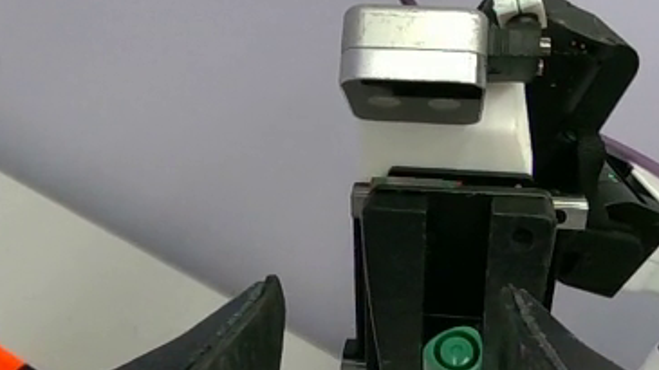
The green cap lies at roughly 144 millimeters from the camera.
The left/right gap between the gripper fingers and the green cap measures 13 millimeters to the right.
